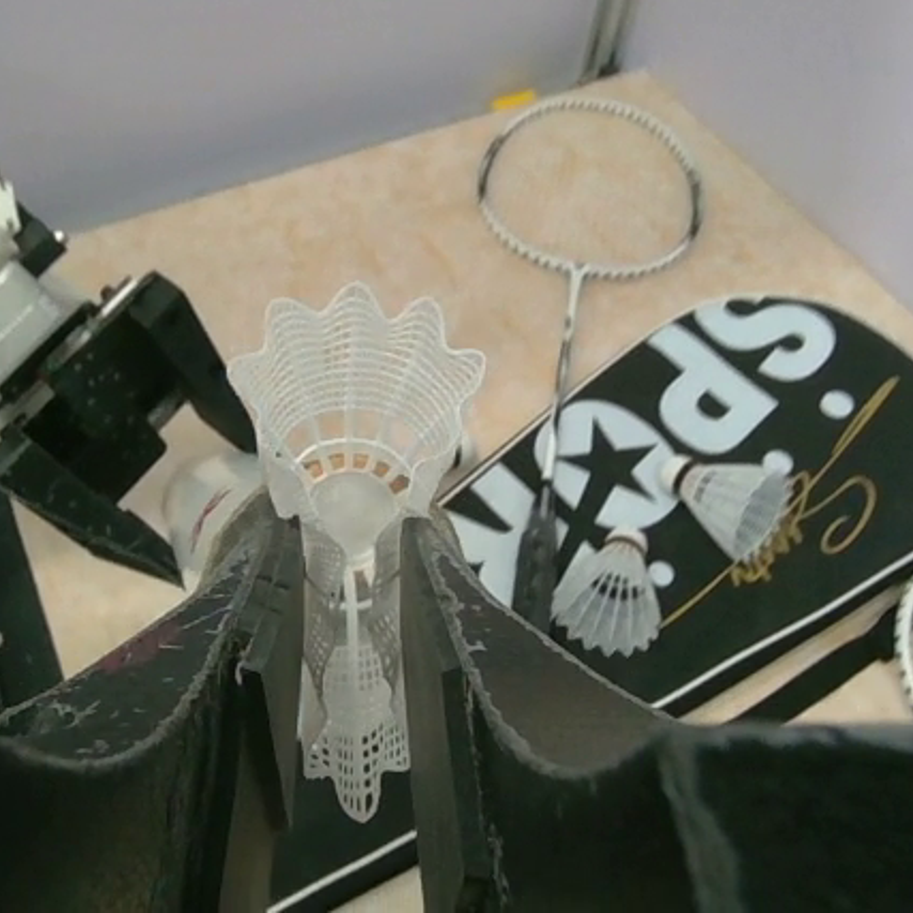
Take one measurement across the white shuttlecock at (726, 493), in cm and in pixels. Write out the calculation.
Physical size ≈ 4.9 cm
Edge pixels: (700, 520), (756, 464)
Size in pixels = √((756 − 700)² + (520 − 464)²) = 79 px
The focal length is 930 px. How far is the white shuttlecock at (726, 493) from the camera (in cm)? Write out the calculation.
Distance = focal length × physical size / size in pixels = 930 × 4.9 / 79 = 57.7 cm
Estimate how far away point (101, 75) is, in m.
0.753
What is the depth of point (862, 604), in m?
0.587
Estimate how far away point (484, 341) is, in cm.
72.0
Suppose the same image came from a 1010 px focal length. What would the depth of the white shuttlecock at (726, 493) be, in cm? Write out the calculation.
Distance = focal length × physical size / size in pixels = 1010 × 4.9 / 79 = 62.6 cm
